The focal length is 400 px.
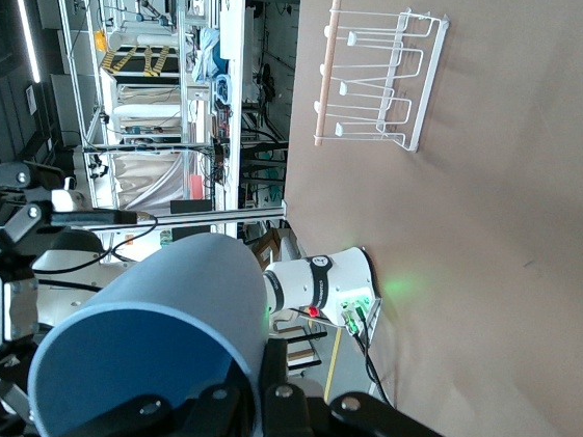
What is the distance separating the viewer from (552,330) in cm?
53.1

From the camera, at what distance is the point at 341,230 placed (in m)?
1.173

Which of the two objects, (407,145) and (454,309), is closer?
(454,309)

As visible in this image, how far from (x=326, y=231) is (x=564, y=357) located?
2.675ft

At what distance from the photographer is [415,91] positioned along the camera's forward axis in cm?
77.4

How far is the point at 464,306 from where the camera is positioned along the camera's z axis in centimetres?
69.1

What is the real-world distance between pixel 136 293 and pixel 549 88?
569mm

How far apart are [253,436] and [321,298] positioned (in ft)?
2.707

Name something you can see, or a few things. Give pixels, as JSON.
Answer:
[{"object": "cup", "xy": [161, 317]}]

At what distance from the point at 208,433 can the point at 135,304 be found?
0.046 metres

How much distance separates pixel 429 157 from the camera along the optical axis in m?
0.753

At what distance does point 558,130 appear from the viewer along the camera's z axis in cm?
50.2

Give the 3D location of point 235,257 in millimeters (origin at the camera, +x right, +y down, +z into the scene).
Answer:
(-26, 18, 183)

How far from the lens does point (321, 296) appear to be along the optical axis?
0.940m

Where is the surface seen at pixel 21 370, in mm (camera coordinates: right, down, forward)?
(-195, 110, 287)

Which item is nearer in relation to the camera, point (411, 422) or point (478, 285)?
point (411, 422)

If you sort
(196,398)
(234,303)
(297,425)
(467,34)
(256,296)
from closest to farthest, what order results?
(297,425) → (196,398) → (234,303) → (256,296) → (467,34)

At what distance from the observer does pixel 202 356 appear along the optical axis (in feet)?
0.662
